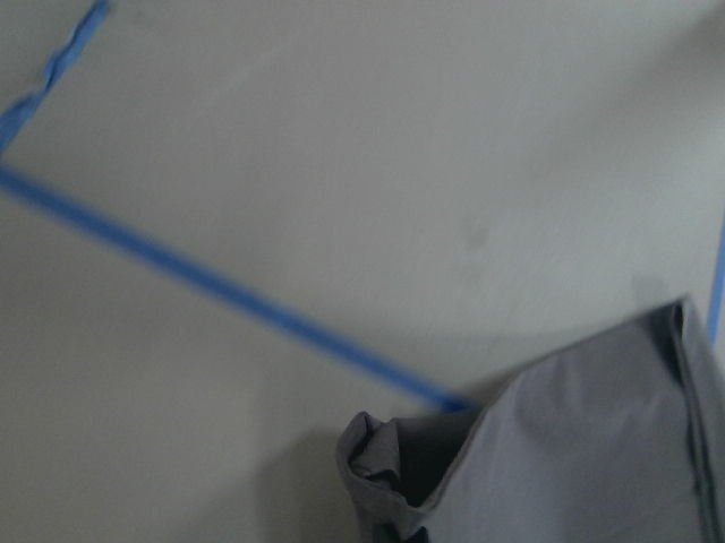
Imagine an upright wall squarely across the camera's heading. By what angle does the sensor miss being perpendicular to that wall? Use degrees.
23
